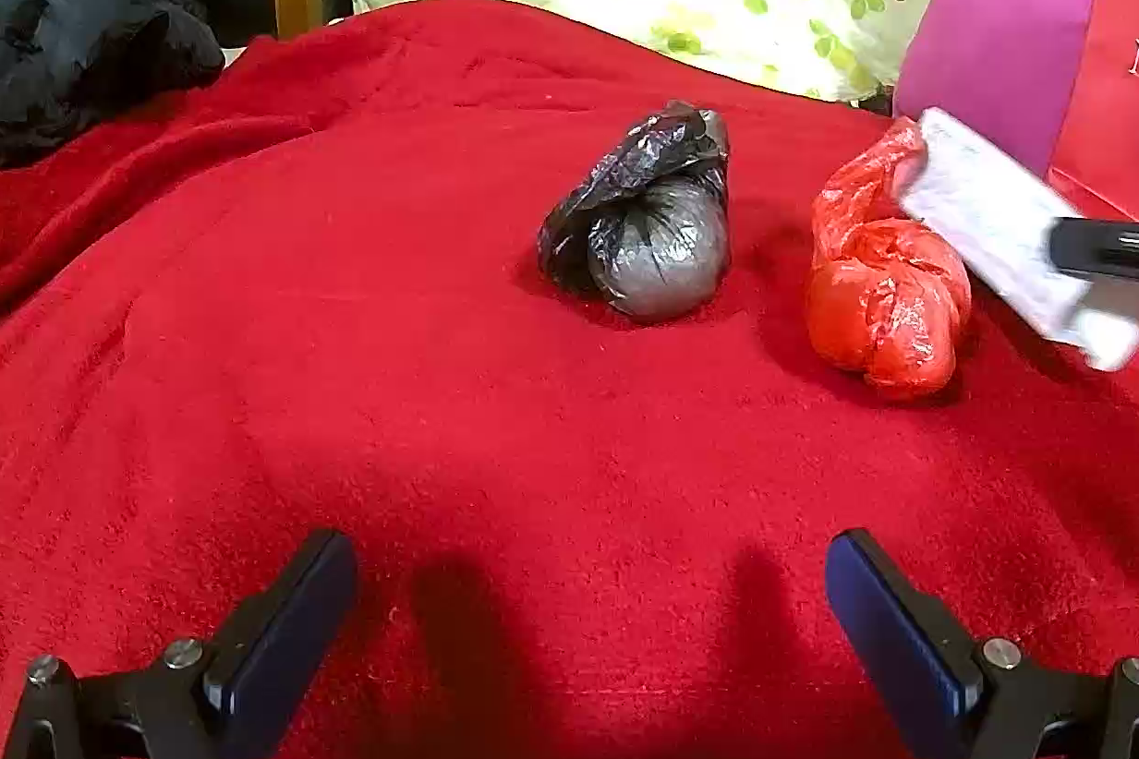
Dragging the pink cushion near (996, 49) to the left in the image: away from the centre or toward the centre?
(a) away from the centre
(b) toward the centre
Answer: (b)
With the camera held level facing south, which way from centre lies the knotted red plastic bag near (889, 299), east or west?
(a) west
(b) east
Answer: (a)
